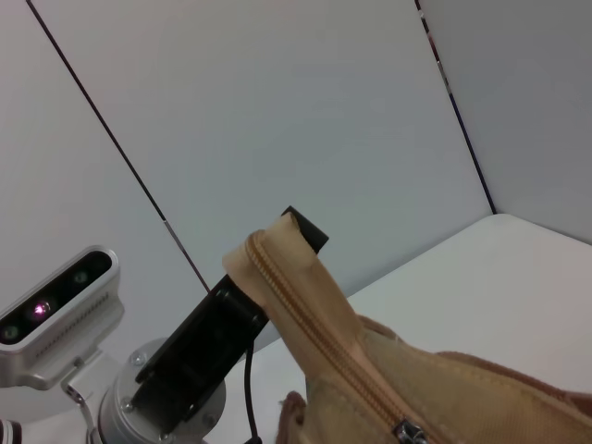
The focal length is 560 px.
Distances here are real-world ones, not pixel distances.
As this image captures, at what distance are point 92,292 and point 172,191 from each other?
433 mm

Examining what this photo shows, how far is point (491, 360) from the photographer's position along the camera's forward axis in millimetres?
540

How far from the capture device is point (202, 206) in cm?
71.2

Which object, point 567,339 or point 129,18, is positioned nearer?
point 567,339

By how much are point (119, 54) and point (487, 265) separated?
19.62 inches

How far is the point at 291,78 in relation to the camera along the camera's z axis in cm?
69.0

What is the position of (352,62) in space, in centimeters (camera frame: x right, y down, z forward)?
(6.3, -20.1, 70.0)

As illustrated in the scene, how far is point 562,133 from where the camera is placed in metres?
0.58

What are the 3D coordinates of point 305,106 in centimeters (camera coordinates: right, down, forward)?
(0.4, -14.6, 70.3)

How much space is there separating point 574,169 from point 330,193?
0.29 m

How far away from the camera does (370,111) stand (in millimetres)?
722

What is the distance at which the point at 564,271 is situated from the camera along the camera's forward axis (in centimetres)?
60.7

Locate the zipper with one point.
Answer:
(314, 342)

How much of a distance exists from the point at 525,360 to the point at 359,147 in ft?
1.10

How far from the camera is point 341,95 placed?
0.71 meters

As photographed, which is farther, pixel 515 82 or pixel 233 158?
pixel 233 158

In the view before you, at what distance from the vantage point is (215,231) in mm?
725
